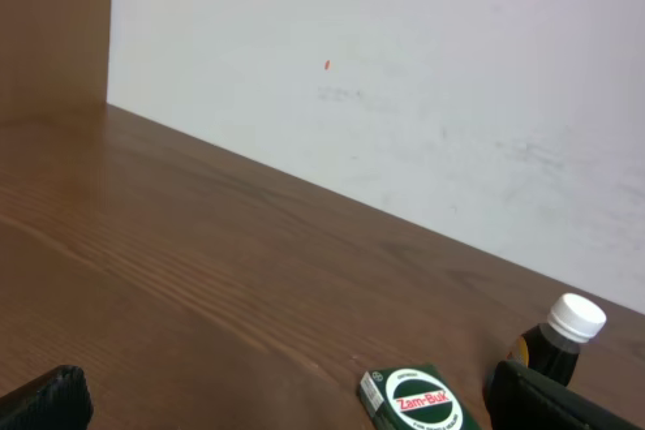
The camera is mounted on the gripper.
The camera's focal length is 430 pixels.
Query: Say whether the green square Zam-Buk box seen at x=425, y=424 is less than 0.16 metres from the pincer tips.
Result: No.
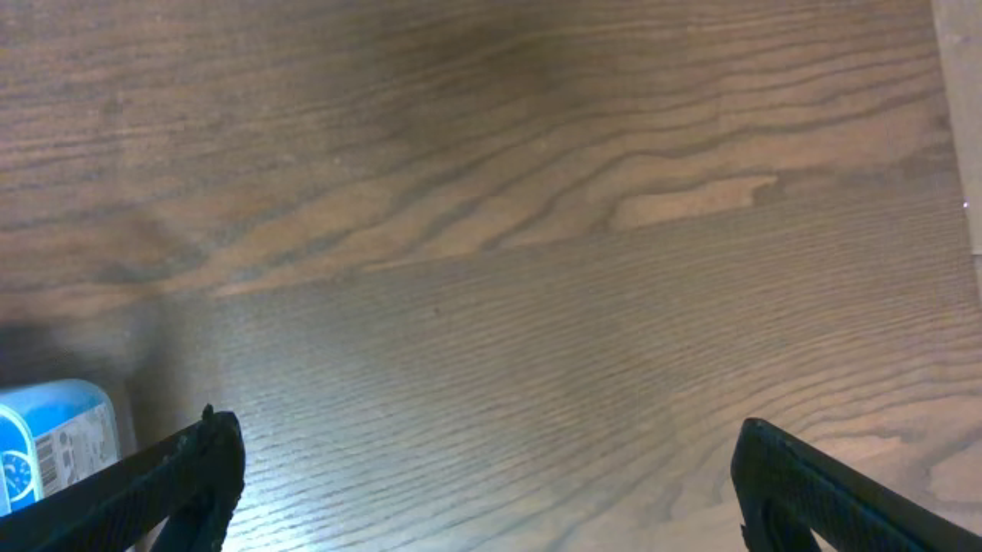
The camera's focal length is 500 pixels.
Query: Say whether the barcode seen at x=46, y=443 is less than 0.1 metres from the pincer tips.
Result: No.
